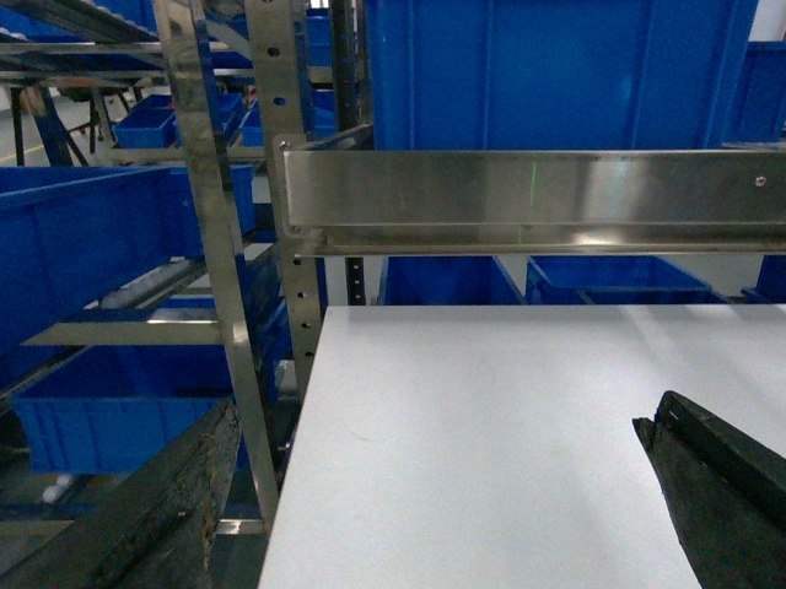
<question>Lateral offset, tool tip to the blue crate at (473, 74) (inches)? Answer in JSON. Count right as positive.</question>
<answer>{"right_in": 2.1}</answer>
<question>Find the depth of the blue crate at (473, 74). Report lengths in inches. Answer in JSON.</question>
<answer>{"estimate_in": 16.9}</answer>
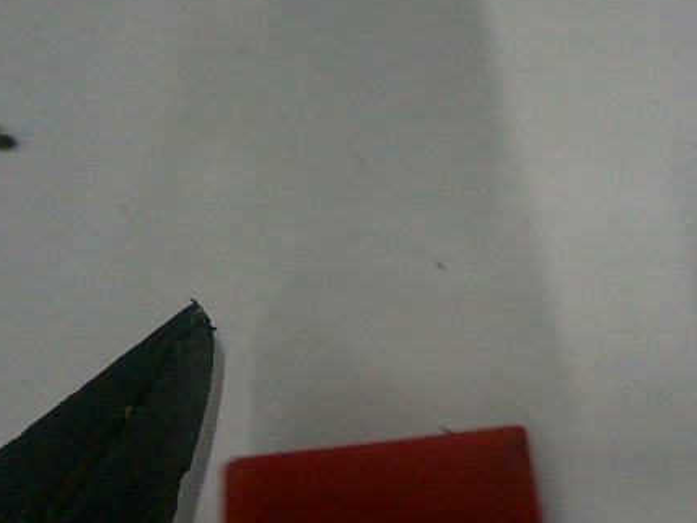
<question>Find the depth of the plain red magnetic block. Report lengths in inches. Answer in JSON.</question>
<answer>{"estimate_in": 3.5}</answer>
